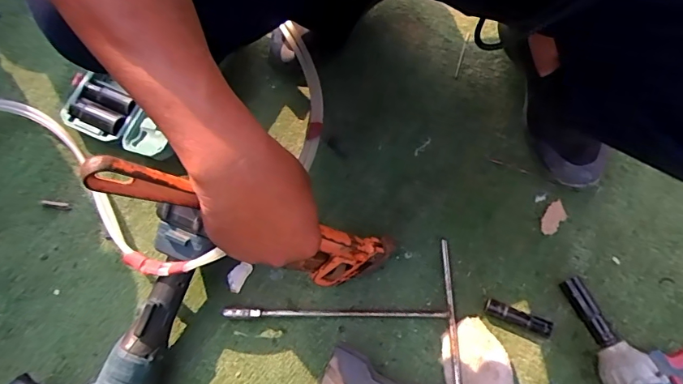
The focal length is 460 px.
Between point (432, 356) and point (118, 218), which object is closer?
point (432, 356)

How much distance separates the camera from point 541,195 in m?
0.604

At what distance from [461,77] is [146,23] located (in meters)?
0.494

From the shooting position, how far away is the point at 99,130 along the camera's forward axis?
0.635 metres

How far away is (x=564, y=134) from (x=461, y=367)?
0.315 meters

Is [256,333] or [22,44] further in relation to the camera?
[22,44]

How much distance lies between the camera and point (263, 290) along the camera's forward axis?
596 mm

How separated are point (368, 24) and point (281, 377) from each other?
535mm

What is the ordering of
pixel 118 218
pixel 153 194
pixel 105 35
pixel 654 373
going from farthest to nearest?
pixel 118 218
pixel 654 373
pixel 153 194
pixel 105 35

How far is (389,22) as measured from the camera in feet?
2.396

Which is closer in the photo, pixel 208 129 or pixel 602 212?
pixel 208 129

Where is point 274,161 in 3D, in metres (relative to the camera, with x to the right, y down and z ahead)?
(-0.049, -0.022, 0.336)

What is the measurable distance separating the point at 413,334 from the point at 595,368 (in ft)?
0.694

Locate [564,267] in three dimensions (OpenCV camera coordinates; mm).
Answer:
(280, 95, 574)

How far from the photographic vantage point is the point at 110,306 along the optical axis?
0.610 metres

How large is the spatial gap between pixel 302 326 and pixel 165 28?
389 millimetres

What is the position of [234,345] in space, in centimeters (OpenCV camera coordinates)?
(-13.5, 19.5, 58.0)

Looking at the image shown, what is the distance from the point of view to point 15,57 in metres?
0.692

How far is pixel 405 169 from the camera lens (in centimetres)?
62.5

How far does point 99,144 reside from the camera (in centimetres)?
66.0

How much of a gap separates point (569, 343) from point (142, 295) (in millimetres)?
542

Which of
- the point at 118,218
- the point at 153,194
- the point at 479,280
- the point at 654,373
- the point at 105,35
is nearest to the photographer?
the point at 105,35

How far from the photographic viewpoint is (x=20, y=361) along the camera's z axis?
59.8 cm
